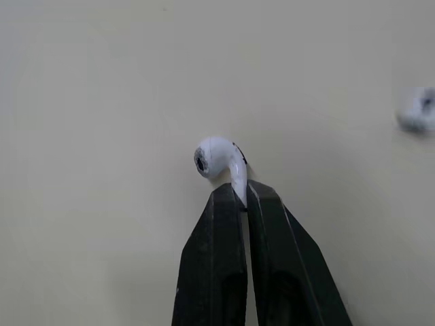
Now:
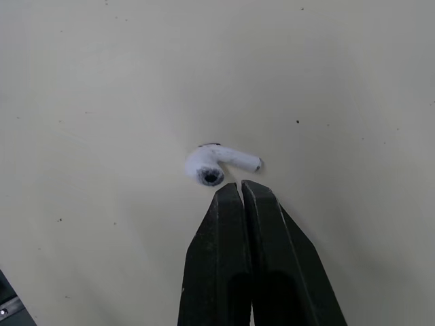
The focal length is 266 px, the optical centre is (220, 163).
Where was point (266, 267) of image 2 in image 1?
on the gripper
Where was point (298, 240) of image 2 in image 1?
on the gripper
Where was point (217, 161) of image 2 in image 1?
moved
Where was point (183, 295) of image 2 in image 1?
on the gripper
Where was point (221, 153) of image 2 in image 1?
moved
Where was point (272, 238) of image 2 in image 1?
on the gripper
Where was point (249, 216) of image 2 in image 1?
on the gripper
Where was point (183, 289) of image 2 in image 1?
on the gripper
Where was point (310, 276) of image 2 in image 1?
on the gripper
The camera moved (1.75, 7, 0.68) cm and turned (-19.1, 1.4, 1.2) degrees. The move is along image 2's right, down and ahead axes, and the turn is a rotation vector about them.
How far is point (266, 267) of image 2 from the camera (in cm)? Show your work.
In image 1: it moves with the camera, so can't triangulate
Estimated depth ~ 6.0 cm
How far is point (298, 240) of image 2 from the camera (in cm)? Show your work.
In image 1: it moves with the camera, so can't triangulate
Estimated depth ~ 6.7 cm
